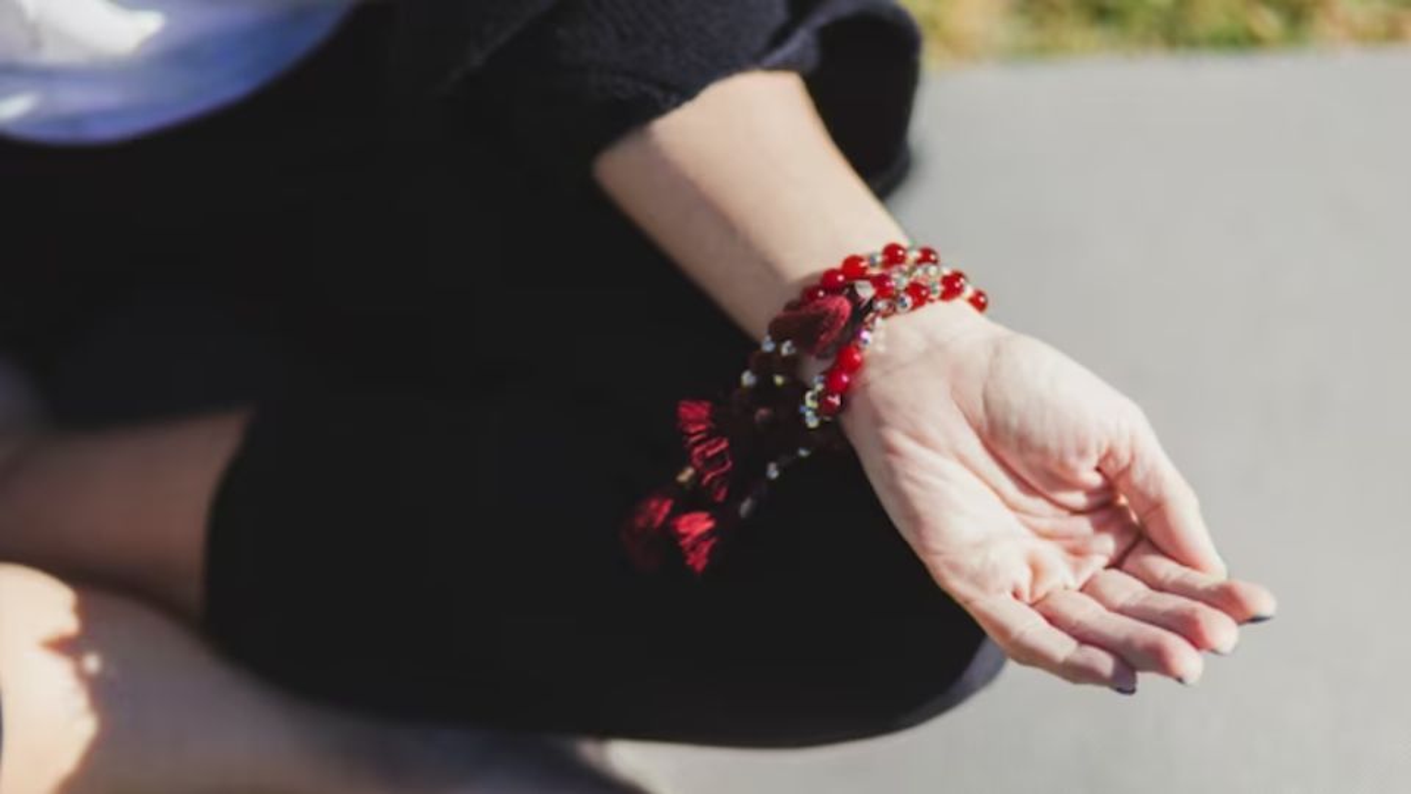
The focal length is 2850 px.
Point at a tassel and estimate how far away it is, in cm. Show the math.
Pixel: (706, 447)
Edges: (690, 400), (723, 500)
Size in pixels = √((723 - 690)² + (500 - 400)²) = 105 px
True size ≈ 3.7 cm
Distance = focal length × true size / size in pixels = 2850 × 3.7 / 105 = 100.4 cm
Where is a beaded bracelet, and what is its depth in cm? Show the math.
Pixel: (784, 402)
Edges: (637, 563), (922, 249)
Size in pixels = √((922 - 637)² + (563 - 249)²) = 424 px
True size ≈ 15.1 cm
Distance = focal length × true size / size in pixels = 2850 × 15.1 / 424 = 101.5 cm
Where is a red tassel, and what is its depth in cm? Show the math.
Pixel: (813, 324)
Edges: (770, 335), (851, 310)
Size in pixels = √((851 - 770)² + (335 - 310)²) = 85 px
True size ≈ 3.0 cm
Distance = focal length × true size / size in pixels = 2850 × 3.0 / 85 = 100.6 cm
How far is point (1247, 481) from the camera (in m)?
1.226
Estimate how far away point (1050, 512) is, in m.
0.984
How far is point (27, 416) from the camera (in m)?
1.210
